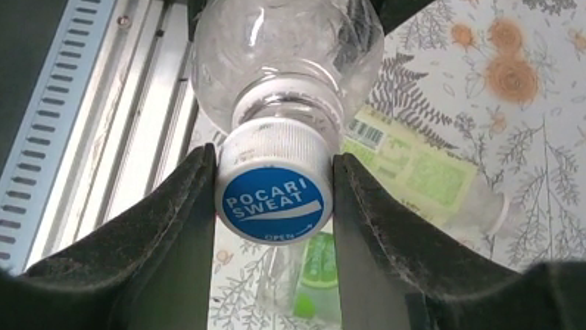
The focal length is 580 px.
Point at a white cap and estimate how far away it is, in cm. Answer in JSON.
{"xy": [274, 167], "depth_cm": 13.2}
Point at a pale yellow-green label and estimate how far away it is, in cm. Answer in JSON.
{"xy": [429, 180], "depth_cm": 39.1}
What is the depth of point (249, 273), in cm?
41.9
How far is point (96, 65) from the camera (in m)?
0.482
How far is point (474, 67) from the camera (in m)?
0.497
